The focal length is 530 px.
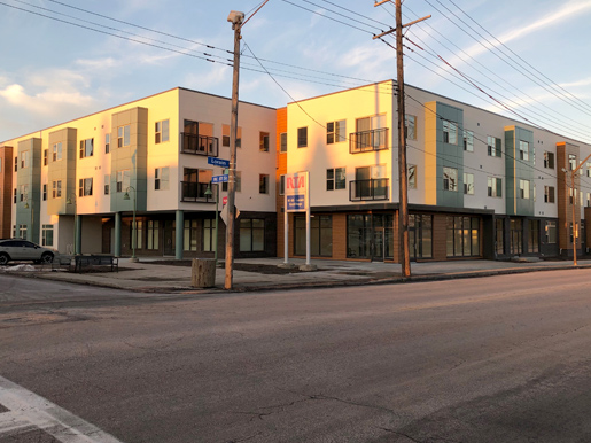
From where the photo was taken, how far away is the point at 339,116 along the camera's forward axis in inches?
1424

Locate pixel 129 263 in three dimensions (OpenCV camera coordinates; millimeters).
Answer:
(-10082, 2533, 32181)

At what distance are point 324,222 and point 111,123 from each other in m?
17.9

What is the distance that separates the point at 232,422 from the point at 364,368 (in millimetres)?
2497

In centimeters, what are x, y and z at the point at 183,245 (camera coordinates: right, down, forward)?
(-818, 170, 3863)

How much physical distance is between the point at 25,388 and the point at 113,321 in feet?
15.6

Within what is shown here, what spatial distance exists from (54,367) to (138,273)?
17714 millimetres

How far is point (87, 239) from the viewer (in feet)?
157

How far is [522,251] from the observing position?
4535cm

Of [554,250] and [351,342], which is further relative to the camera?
[554,250]

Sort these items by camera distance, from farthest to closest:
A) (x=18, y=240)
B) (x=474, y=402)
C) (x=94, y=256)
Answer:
(x=18, y=240) → (x=94, y=256) → (x=474, y=402)

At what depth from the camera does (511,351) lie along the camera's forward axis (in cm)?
805

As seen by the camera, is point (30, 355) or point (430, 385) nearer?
point (430, 385)

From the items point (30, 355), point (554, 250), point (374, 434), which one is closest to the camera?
point (374, 434)

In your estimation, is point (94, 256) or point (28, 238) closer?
point (94, 256)

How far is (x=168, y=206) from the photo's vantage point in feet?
120

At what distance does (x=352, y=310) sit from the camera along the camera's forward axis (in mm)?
12516

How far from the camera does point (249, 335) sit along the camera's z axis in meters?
9.07

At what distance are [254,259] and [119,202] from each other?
37.5 feet

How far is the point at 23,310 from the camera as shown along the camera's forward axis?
12.1m

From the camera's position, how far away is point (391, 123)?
1312 inches

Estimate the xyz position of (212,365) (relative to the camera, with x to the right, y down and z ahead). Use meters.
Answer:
(-1.08, 1.88, 6.96)

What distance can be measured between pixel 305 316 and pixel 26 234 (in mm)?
48127
